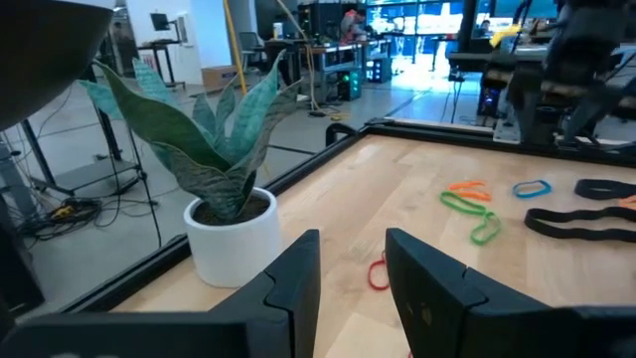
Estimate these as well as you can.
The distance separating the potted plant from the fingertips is 21 centimetres.
